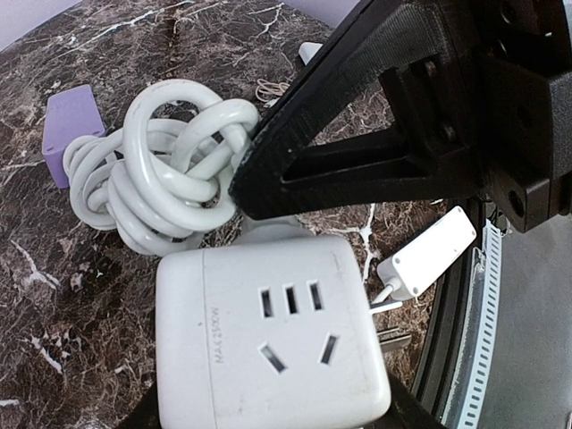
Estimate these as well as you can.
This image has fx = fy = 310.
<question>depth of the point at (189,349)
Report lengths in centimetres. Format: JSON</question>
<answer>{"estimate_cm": 6.7}</answer>
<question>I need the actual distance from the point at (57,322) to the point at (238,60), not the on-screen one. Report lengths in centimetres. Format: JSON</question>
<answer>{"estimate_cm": 38.9}</answer>
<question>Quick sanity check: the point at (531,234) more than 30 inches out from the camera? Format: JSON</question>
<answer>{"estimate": false}</answer>
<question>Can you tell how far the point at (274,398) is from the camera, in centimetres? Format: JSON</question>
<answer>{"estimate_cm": 6.2}</answer>
